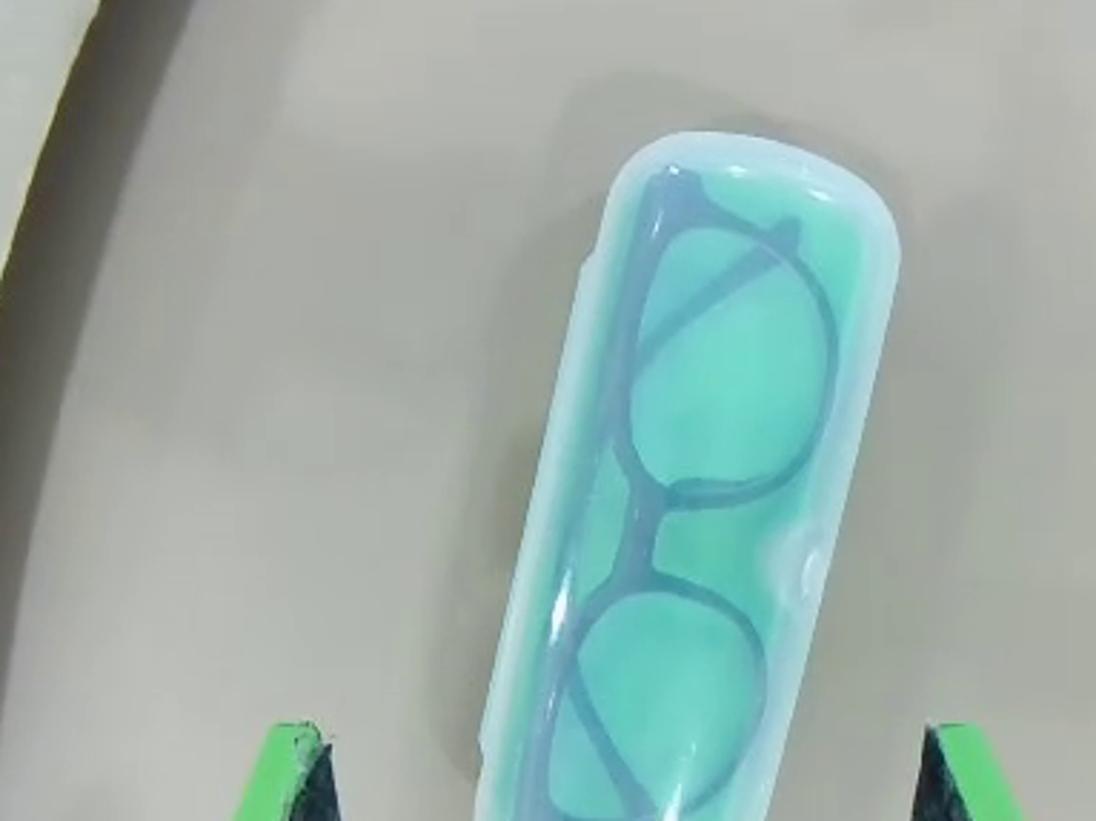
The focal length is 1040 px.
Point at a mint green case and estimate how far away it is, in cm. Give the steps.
Location: (688, 524)
Endpoints: (530, 497), (829, 566)
Apparent size = √((829 − 530)² + (566 − 497)²) = 307 px
Physical size ≈ 6.5 cm
Distance from the camera = focal length × physical size / apparent size = 1040 × 6.5 / 307 = 22.0 cm
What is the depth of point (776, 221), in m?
0.201
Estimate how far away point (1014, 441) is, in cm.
23.5
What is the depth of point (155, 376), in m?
0.206
